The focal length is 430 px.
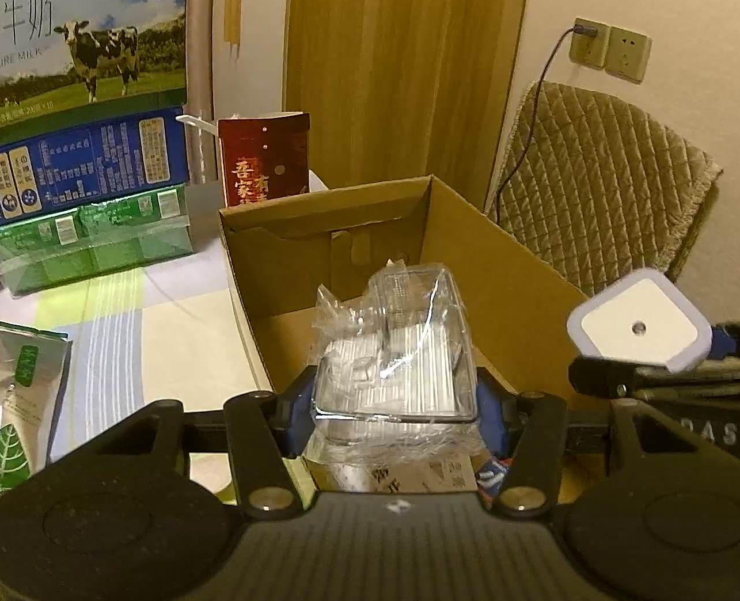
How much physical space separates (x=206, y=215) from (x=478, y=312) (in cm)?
38.7

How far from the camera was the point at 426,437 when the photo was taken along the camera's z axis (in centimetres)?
13.1

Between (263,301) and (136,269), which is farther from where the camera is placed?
(136,269)

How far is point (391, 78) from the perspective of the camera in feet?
2.203

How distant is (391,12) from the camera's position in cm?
58.9

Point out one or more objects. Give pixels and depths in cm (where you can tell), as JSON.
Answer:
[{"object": "open cardboard box", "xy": [510, 262], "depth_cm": 32.6}, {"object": "green tea packet", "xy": [21, 395]}, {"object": "red carton", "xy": [265, 162], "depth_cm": 43.3}]

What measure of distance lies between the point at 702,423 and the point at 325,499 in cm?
12.4

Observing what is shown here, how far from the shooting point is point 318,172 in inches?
28.66

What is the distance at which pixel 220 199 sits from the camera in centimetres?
58.6

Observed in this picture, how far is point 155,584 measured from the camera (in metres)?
0.042

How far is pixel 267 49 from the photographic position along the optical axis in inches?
25.03

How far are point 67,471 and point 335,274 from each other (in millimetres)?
361

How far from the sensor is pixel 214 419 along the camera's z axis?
96mm

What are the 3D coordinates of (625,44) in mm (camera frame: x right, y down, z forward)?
(426, -428, 534)

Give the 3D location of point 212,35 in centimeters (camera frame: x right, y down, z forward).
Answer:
(-48.2, -77.1, 103.7)

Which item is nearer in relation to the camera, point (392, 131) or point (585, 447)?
point (585, 447)

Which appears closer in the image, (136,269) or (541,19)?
(136,269)

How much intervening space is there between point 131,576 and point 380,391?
10.7 centimetres
